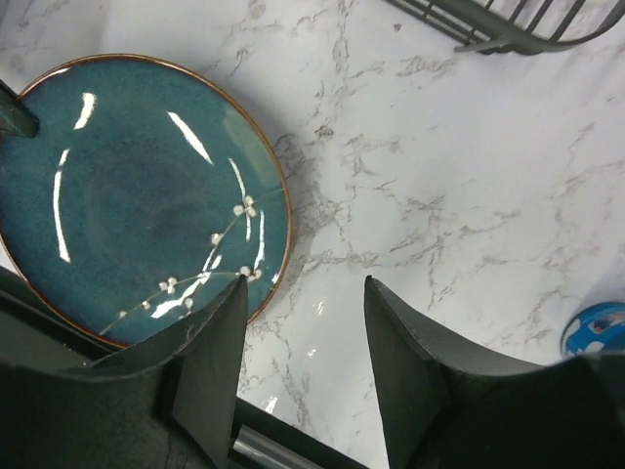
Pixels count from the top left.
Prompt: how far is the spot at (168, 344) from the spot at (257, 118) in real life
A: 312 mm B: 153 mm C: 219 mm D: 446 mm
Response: C

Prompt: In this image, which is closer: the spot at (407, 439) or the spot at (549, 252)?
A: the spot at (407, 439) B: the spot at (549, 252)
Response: A

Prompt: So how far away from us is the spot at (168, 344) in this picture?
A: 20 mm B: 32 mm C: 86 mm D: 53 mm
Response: C

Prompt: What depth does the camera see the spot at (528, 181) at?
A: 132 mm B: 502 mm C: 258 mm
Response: C

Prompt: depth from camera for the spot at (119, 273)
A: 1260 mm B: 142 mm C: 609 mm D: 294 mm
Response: D

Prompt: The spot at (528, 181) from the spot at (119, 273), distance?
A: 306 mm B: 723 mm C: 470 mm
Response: A

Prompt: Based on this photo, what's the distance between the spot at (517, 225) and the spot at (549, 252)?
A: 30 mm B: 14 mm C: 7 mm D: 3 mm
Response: A

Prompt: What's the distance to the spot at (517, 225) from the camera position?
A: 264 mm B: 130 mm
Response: A

